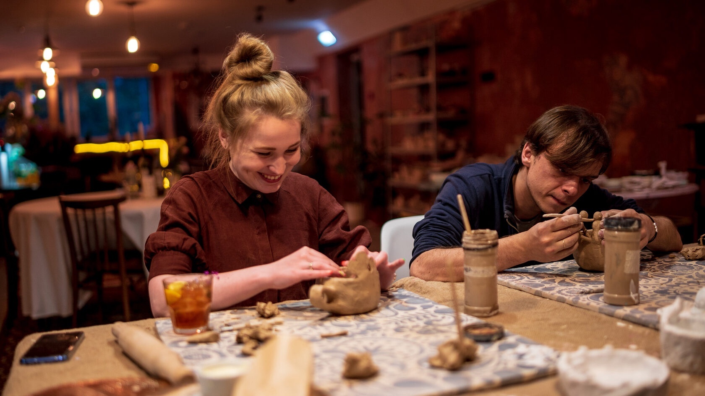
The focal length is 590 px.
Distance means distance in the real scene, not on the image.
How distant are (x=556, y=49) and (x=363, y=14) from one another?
3.41m

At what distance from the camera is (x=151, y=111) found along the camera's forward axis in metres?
14.1

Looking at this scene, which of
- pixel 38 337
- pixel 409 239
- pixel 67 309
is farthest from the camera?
pixel 67 309

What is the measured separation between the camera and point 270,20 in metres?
8.74

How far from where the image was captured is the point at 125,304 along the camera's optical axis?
3527 mm

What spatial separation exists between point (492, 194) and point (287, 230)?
0.71 meters

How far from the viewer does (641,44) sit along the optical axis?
4.16 meters

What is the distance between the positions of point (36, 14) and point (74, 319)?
553 cm

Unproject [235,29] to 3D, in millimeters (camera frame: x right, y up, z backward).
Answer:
(-1832, 2625, -9172)

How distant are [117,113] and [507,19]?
10821 millimetres

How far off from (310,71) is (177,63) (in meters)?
3.89

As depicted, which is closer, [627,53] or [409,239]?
[409,239]

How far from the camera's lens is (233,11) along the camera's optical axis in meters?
7.83

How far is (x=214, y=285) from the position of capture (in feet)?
4.23

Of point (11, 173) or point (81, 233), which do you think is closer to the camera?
point (81, 233)

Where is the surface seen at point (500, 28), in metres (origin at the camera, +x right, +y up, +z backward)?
(1.40, 1.61, -5.58)

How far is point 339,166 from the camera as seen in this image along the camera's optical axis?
839cm

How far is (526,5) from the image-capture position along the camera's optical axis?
520 cm

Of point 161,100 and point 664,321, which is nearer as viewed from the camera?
point 664,321

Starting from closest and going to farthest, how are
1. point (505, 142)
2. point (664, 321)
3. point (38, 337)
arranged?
1. point (664, 321)
2. point (38, 337)
3. point (505, 142)

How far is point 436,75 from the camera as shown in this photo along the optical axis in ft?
20.0

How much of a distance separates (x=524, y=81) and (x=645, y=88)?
1.29 metres

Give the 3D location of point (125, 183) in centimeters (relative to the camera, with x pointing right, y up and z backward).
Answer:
(-180, 12, -467)
